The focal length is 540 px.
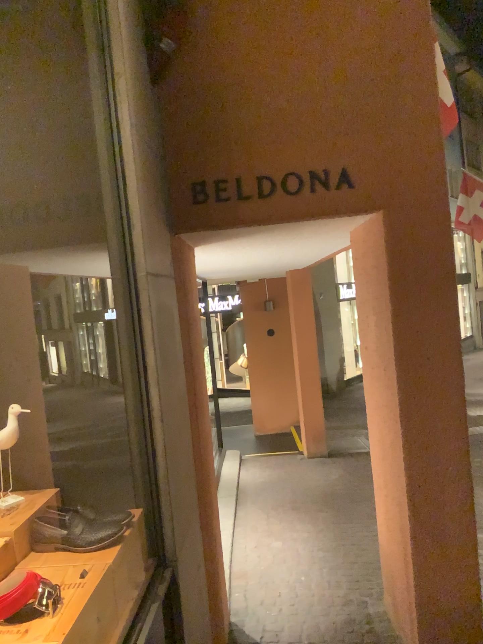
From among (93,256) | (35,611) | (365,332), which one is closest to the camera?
(35,611)

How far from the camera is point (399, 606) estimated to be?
2.45 metres

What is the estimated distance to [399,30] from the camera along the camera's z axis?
90.4 inches

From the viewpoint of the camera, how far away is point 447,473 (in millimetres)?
2355

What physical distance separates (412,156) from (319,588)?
263cm

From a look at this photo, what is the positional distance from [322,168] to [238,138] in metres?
0.38

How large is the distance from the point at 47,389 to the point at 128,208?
2.23 ft

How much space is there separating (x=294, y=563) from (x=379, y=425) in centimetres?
177

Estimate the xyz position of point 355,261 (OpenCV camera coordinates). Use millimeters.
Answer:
(614, -287, 2879)

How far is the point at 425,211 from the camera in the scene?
2316 millimetres

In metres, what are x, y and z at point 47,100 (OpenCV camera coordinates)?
(-0.65, -0.72, 1.80)

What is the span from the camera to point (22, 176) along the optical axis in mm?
1815

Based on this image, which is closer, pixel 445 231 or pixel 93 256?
pixel 93 256

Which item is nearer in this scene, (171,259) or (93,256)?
(93,256)

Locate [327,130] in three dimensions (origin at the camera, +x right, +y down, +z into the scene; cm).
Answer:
(37, -80, 231)

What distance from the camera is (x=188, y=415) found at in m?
2.33

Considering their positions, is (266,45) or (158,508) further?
(266,45)

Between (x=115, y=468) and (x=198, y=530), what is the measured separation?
0.85 metres

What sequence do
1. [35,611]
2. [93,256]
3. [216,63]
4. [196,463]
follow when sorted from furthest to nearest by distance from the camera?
[196,463] > [216,63] > [93,256] > [35,611]

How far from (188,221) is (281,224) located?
413 mm

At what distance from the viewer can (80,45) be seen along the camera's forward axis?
1.79 meters

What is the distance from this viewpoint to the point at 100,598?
1418mm

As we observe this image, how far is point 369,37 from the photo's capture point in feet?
7.54
